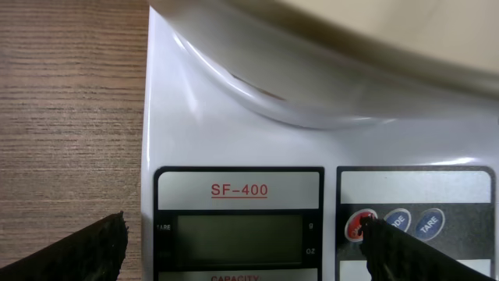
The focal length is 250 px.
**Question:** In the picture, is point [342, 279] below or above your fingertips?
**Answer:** below

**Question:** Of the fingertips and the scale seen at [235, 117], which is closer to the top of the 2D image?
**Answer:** the scale seen at [235, 117]

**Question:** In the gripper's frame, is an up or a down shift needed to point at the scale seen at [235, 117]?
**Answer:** up

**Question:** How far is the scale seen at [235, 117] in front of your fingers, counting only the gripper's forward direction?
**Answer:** 1.0 in

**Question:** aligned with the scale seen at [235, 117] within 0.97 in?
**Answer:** nope

